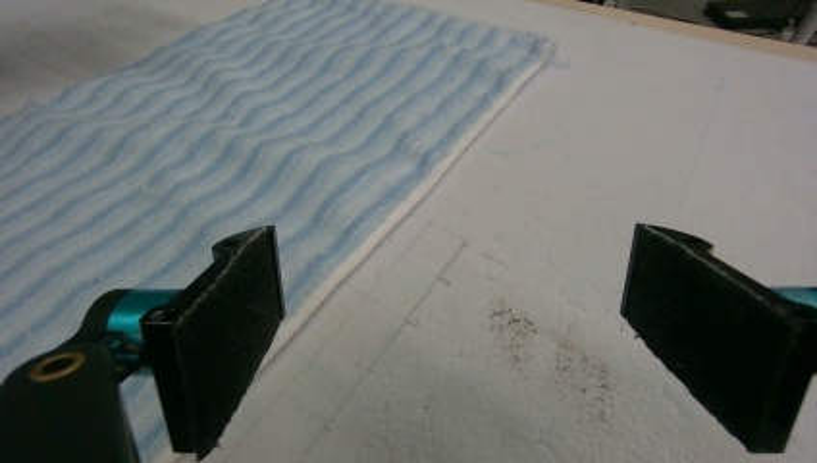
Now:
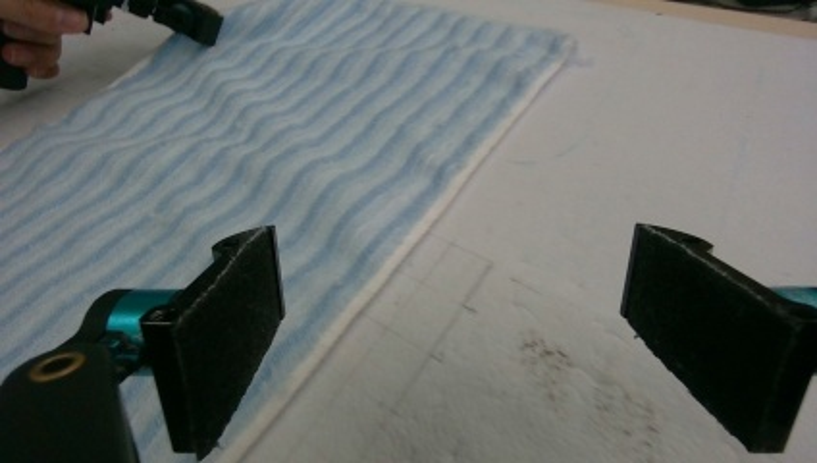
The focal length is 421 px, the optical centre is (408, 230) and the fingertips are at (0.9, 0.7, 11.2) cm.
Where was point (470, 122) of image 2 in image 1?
[454, 115]
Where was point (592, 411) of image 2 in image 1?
[552, 371]
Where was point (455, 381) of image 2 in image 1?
[428, 343]
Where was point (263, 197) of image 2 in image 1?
[252, 175]
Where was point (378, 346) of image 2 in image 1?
[358, 311]
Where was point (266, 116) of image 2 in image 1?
[259, 104]
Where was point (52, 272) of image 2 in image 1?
[43, 239]
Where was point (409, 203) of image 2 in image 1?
[394, 184]
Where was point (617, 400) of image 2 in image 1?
[575, 362]
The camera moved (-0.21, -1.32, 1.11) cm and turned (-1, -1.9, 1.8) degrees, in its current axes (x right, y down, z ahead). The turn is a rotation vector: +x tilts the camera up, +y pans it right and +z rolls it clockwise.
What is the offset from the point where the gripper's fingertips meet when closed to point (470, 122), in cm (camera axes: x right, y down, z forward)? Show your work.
Same point in image 1: (454, 115)
Lens distortion: small
Corrected for the turn = (454, 115) rotated by (1, 1.9, -1.8) degrees = (465, 105)
Shift in y = 105 − 122 = -17 px
Pixels from centre = 105 − 230 = -125 px
Depth = (focal length × move down − pixels from centre × move ahead) / shift = (421 × (-1.32) − (-125) × 1.11) / (-17) = (-555.72 − (-138.75)) / (-17) = -416.97 / (-17) = 24.5 cm
Right of the camera = (x − centre x) × depth / focal length = (470 − 408) × 24.5 / 421 = 3.6 cm
Down from the camera = (y − centre y) × depth / focal length = (122 − 230) × 24.5 / 421 = -6.3 cm
Offset = (right, down, depth) − fingertips = (3.6, -6.3, 24.5) − (0.9, 0.7, 11.2) = (2.7, -7.0, 13.3) cm
Between the fingers? no
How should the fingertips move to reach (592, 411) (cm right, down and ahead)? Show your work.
Same point in image 1: (552, 371)
Lens distortion: small
Corrected for the turn = (552, 371) rotated by (1, 1.9, -1.8) degrees = (571, 360)
Shift in y = 360 − 411 = -51 px
Pixels from centre = 360 − 230 = 130 px
Depth = (focal length × move down − pixels from centre × move ahead) / shift = (421 × (-1.32) − 130 × 1.11) / (-51) = (-555.72 − 144.3) / (-51) = -700.02 / (-51) = 13.7 cm
Right of the camera = (x − centre x) × depth / focal length = (592 − 408) × 13.7 / 421 = 6.0 cm
Down from the camera = (y − centre y) × depth / focal length = (411 − 230) × 13.7 / 421 = 5.9 cm
Offset = (right, down, depth) − fingertips = (6.0, 5.9, 13.7) − (0.9, 0.7, 11.2) = (5.1, 5.2, 2.5) cm
Between the fingers? no
